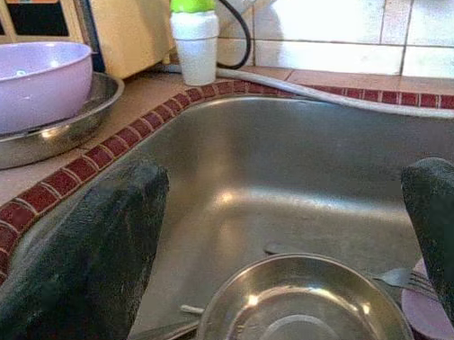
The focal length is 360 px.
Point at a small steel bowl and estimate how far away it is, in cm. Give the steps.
Pixel: (294, 309)
Opposite edges: (205, 310), (399, 310)
Size in the image = 399 − 205 = 194 px
Physical size ≈ 15.9 cm
Distance from the camera = focal length × physical size / size in the image = 360 × 15.9 / 194 = 29.5 cm
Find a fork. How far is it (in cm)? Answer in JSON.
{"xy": [402, 277], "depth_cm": 34.7}
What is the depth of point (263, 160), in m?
0.44
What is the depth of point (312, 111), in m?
0.41
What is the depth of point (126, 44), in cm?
38.8
